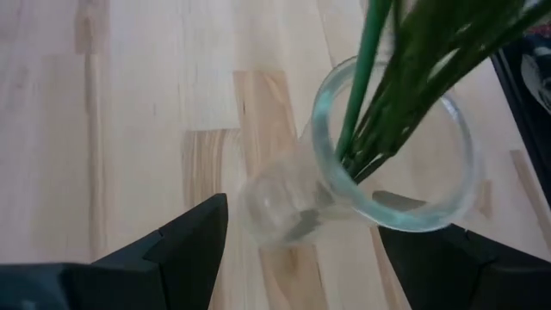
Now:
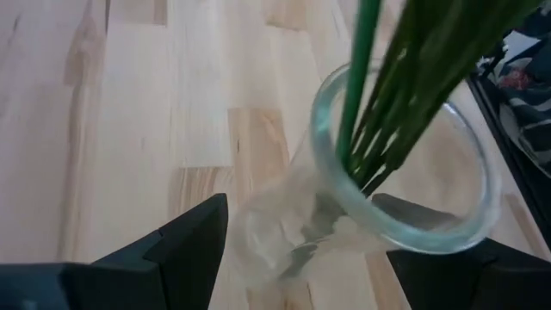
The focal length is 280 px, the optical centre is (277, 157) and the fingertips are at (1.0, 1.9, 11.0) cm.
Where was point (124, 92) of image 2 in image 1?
[132, 59]
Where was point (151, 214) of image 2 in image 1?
[167, 176]
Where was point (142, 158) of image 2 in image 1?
[154, 123]
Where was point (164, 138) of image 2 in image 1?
[173, 102]
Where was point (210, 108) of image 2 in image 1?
[216, 71]
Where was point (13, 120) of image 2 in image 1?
[34, 91]
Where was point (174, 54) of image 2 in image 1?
[177, 17]
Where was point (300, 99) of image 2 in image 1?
[305, 60]
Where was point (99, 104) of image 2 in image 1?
[110, 73]
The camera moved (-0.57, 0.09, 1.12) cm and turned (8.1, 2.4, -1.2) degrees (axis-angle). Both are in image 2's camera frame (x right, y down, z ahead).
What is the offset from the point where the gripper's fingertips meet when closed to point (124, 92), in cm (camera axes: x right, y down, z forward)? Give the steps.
Same point in image 1: (132, 59)
Lens distortion: small
Corrected for the turn = (132, 59) rotated by (-8.1, -2.4, 1.2) degrees = (125, 97)
Parallax in y = 97 - 92 = 5 px, too small to triangulate
Depth by eye ≈ 22.1 cm
Right of the camera ≈ -12.3 cm
Down from the camera ≈ -5.2 cm
Offset = (right, down, depth) - fingertips = (-12.3, -5.2, 22.1) - (1.0, 1.9, 11.0) = (-13.3, -7.1, 11.1) cm
Between the fingers? no
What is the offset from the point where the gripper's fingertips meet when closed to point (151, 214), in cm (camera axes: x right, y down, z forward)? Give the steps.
Same point in image 1: (167, 176)
Lens distortion: small
Corrected for the turn = (167, 176) rotated by (-8.1, -2.4, 1.2) degrees = (150, 215)
Parallax in x = 150 - 151 = -1 px, too small to triangulate
Depth by eye ≈ 18.5 cm
Right of the camera = (x - centre x) × depth / focal length = (151 - 277) × 18.5 / 280 = -8.3 cm
Down from the camera = (y - centre y) × depth / focal length = (214 - 157) × 18.5 / 280 = 3.8 cm
Offset = (right, down, depth) - fingertips = (-8.3, 3.8, 18.5) - (1.0, 1.9, 11.0) = (-9.3, 1.9, 7.5) cm
Between the fingers? no
